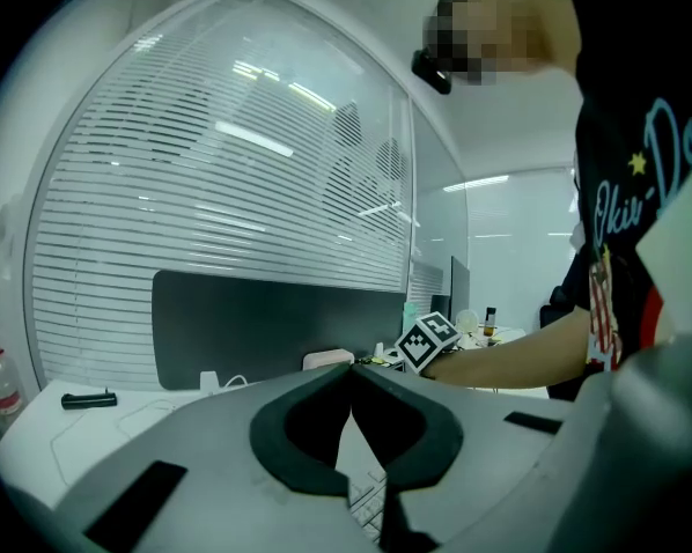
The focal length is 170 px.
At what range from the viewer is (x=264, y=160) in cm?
39.6

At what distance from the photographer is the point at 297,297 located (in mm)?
406

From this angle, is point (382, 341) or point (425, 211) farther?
point (425, 211)

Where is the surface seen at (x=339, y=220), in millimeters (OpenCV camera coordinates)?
(-21, -190, 573)

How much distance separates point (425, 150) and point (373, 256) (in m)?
0.986

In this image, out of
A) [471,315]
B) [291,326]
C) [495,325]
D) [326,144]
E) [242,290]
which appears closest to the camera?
[242,290]

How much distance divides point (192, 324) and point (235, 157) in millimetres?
396

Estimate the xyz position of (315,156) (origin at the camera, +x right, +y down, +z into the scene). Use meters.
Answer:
(-0.099, -0.391, 0.502)

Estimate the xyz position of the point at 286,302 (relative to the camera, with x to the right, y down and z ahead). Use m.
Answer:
(-0.137, 0.060, 0.387)

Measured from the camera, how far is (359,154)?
0.635 m

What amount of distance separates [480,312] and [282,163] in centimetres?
207.0

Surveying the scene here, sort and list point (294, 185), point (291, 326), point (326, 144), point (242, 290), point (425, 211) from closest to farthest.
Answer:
point (242, 290) < point (291, 326) < point (294, 185) < point (326, 144) < point (425, 211)

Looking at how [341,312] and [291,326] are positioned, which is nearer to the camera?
[291,326]

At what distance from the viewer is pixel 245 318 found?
0.327 m

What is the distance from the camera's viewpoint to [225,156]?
328 millimetres

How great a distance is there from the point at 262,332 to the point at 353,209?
19.70 inches

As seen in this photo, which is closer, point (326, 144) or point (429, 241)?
point (326, 144)

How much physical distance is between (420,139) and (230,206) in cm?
128.2

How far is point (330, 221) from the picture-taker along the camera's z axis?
54.8 cm

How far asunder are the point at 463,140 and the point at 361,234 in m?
2.415

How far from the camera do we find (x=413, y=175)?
0.840m

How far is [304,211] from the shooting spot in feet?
1.596

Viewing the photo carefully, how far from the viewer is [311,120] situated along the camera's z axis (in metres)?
0.482
